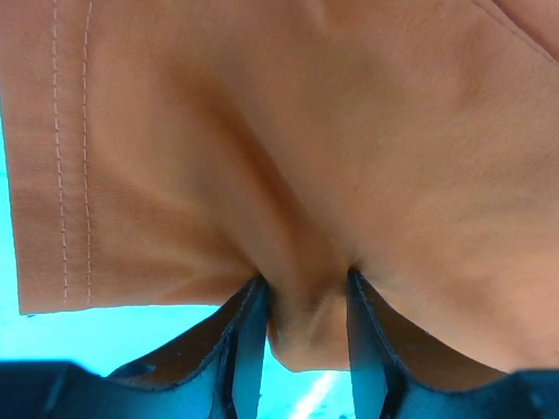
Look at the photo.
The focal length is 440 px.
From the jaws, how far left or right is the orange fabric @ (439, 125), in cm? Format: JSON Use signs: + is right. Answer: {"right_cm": 3.9}
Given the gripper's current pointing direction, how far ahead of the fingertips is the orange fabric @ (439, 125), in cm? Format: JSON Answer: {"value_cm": 2.3}
